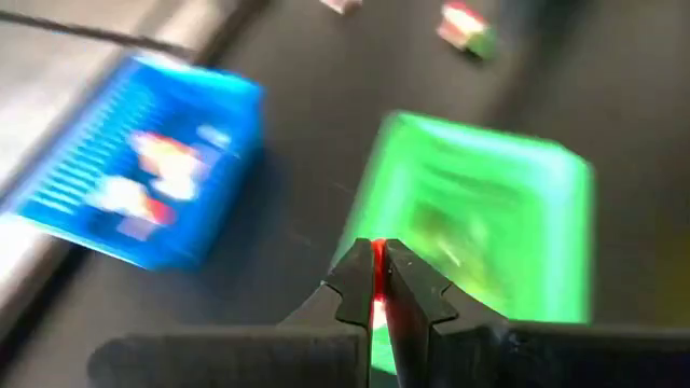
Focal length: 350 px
Input: Which sits in front relative to the camera, pixel (346, 111) or pixel (55, 102)?
Output: pixel (346, 111)
Input: Estimate the camera's range to pixel (580, 88). (in mm) Roughly is fine. Leave out the unit.
Output: 301
Input: Determine the distance from pixel (55, 102) to pixel (346, 111). (in mm) Roughly is fine. Leave out the unit.
Output: 1861
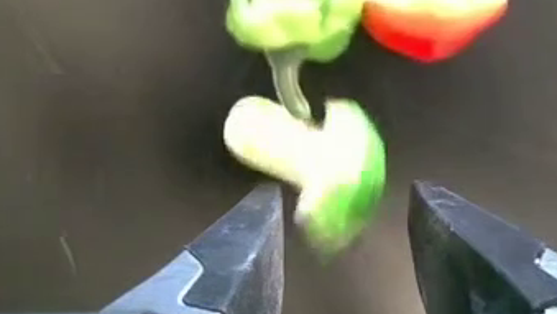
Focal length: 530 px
Input: Which sits in front relative to the camera, pixel (354, 209) or pixel (500, 247)?
Output: pixel (500, 247)
Input: Estimate the camera's range to pixel (117, 150). (in mm) Roughly is fine. Leave out the unit.
Output: 123
Input: Determine the distance from pixel (500, 258) to pixel (500, 247). (in mm) Roughly is fine. Leave out the unit.
Output: 4
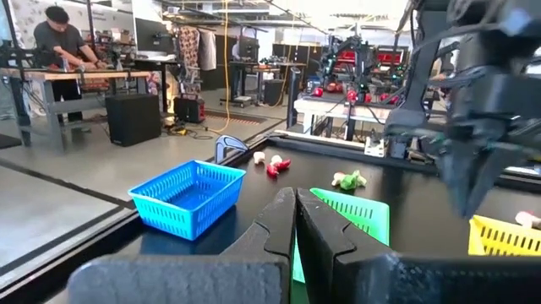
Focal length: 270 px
Input: Which sits in front relative to the camera, pixel (463, 142) or pixel (60, 213)?
Output: pixel (463, 142)
Input: Estimate the camera's range to pixel (150, 131). (in mm) Roughly is fine. Leave out the unit.
Output: 3541
Input: Determine the distance from pixel (150, 131) to pixel (463, 142). (in mm) Roughly is fine. Leave out the unit.
Output: 3733
